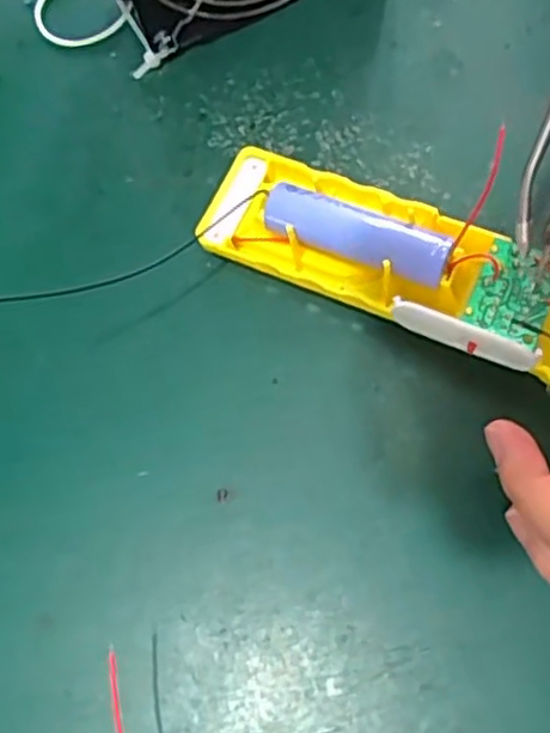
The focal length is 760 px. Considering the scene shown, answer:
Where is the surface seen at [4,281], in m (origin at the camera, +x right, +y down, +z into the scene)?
(-0.103, -0.033, 0.300)

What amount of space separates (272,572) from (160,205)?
0.474 feet

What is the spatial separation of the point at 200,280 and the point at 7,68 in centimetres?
13.0

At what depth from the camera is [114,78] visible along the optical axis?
31.8 centimetres

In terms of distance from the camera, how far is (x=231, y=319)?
28.5 cm

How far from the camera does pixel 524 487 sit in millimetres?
216

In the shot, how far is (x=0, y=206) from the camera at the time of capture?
309mm

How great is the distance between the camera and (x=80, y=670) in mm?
255

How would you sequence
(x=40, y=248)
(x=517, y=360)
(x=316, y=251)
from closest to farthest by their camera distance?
(x=517, y=360) < (x=316, y=251) < (x=40, y=248)

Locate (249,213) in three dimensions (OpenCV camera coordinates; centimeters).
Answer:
(-0.8, -5.4, 26.8)

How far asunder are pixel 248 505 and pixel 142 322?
79 mm

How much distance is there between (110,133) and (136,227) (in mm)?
46

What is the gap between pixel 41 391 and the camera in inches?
11.29

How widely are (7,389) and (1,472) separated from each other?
3.1 cm

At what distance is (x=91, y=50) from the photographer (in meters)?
0.323

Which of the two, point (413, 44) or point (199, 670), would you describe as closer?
point (199, 670)

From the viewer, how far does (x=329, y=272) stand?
272mm

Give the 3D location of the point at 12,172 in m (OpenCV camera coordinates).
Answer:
(-0.104, -0.078, 0.312)

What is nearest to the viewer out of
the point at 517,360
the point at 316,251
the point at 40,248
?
the point at 517,360

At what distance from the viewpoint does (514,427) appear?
225 millimetres

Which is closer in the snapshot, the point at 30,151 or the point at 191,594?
the point at 191,594

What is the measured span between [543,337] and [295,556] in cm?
10.9

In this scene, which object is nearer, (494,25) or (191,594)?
(191,594)
